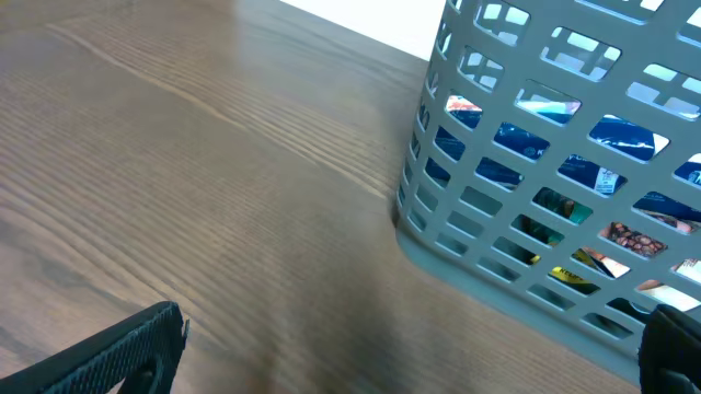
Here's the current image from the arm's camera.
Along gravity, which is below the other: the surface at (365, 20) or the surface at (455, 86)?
surface at (365, 20)
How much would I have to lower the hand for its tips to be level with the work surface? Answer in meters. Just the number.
0.137
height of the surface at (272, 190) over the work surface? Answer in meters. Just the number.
0.000
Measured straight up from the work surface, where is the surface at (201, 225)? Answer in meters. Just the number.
0.000
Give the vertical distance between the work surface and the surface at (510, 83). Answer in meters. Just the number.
0.166
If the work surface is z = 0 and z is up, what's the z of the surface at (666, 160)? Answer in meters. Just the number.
0.162
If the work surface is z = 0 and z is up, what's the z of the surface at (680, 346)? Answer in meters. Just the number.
0.170
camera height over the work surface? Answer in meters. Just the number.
0.227
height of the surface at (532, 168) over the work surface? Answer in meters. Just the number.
0.130
